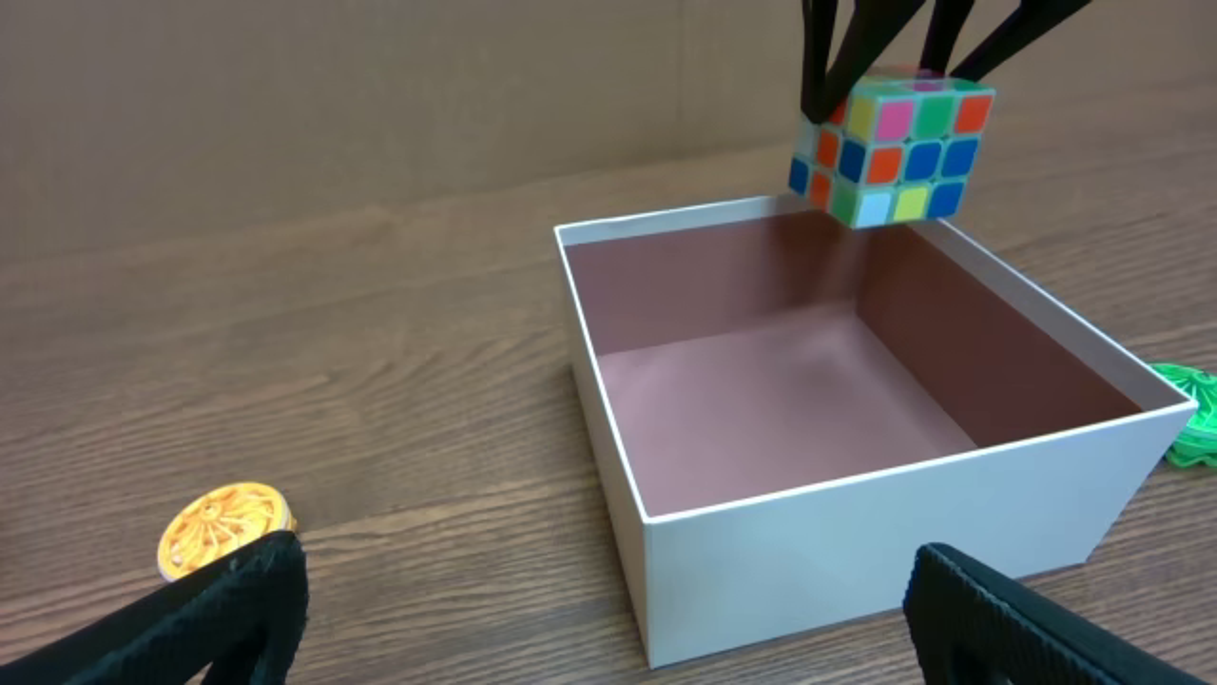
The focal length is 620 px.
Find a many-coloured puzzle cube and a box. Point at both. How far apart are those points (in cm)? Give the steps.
Many-coloured puzzle cube: pixel (881, 168), depth ≈ 25.4 cm
Box: pixel (860, 402), depth ≈ 33.5 cm
Gap across the image ≈ 10.7 cm
Depth gap = 33.5 − 25.4 = 8.1 cm
Distance = √(gap across the image² + depth gap²) = √(10.7² + 8.1²) = 13.4 cm
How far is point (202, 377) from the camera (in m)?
0.38
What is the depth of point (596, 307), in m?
0.35
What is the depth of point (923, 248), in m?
0.32
